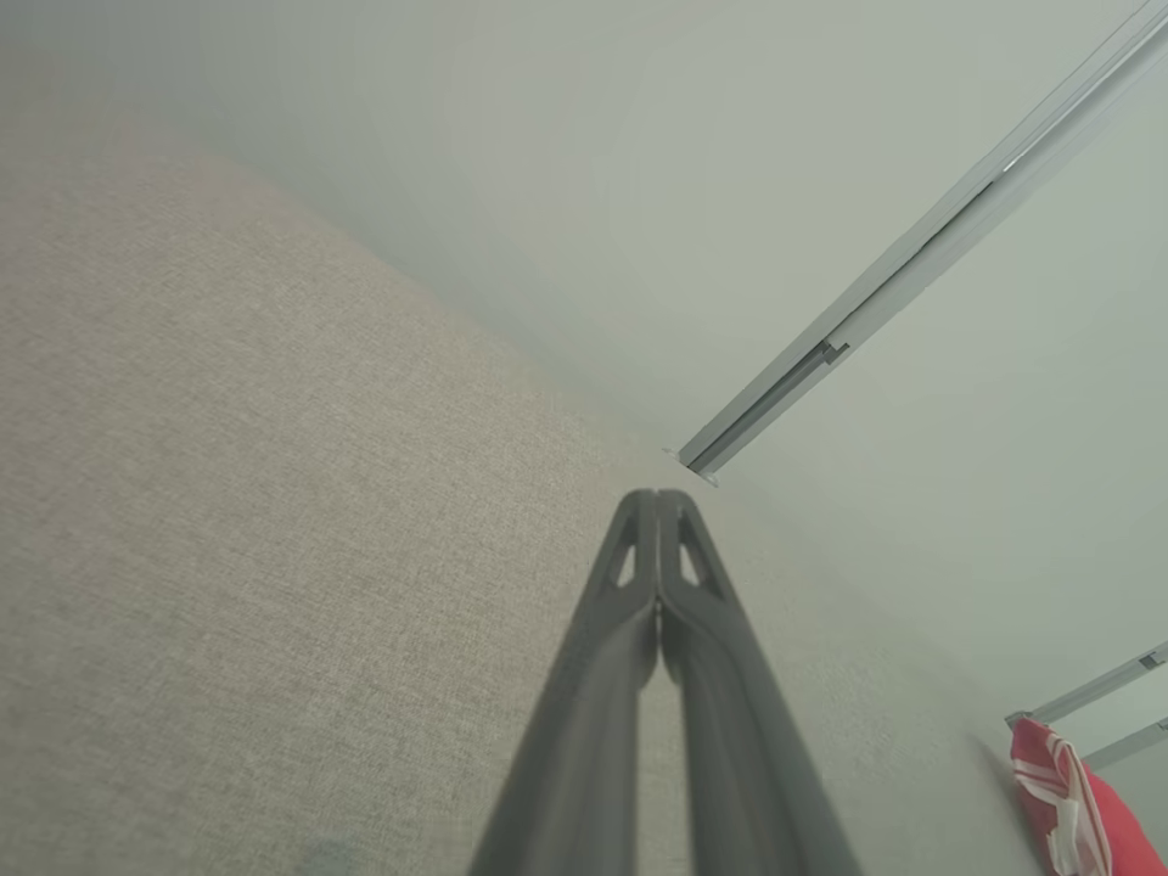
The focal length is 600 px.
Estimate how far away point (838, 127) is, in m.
0.630
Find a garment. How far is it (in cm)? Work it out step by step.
Pixel: (1074, 803)
Edge pixels: (1037, 831), (1110, 787)
Size in the image = √((1110 − 1037)² + (831 − 787)²) = 85 px
Physical size ≈ 7.0 cm
Distance = focal length × physical size / size in the image = 600 × 7.0 / 85 = 49.4 cm
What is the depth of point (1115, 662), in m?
1.225
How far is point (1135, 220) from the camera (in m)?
0.715
